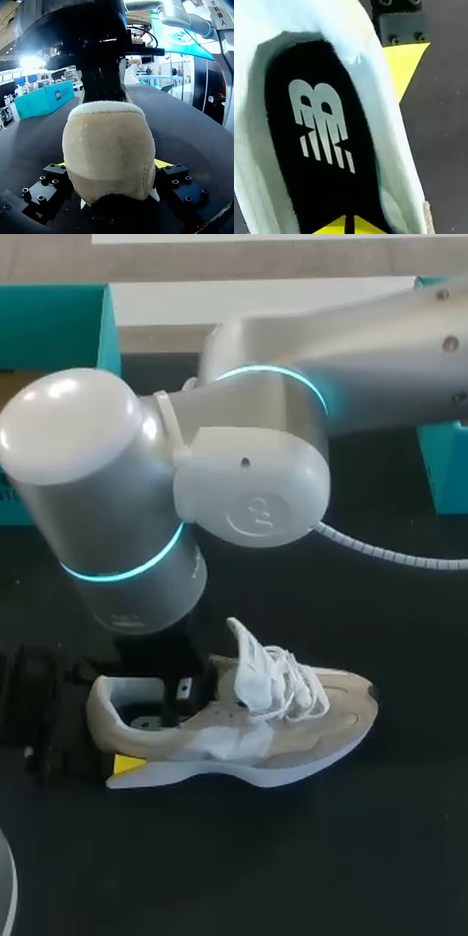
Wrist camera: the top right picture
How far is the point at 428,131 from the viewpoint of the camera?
159 mm

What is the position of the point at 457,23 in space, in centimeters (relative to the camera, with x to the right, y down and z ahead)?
(9.0, -8.2, 15.0)

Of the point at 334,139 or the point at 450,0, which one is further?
the point at 450,0

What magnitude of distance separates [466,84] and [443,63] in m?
0.027

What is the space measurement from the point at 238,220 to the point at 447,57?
23.8 centimetres

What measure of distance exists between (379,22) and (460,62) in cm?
11.2

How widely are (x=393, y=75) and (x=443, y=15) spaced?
109 millimetres

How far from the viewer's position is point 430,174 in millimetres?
163

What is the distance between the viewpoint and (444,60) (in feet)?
0.503

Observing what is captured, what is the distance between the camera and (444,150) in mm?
161

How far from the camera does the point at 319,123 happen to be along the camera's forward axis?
0.360ft

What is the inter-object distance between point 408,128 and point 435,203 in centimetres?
7.6

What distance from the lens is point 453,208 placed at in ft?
0.553

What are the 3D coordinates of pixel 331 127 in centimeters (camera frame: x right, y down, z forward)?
(-1.0, 0.5, 11.0)

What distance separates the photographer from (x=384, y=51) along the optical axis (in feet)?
0.261

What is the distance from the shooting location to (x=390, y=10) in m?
0.074

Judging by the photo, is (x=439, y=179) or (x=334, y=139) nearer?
(x=334, y=139)

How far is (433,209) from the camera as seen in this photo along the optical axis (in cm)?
16.8

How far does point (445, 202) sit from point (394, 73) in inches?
5.61

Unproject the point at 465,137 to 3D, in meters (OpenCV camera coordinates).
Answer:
(0.098, 0.016, 0.161)

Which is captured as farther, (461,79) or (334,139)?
(461,79)
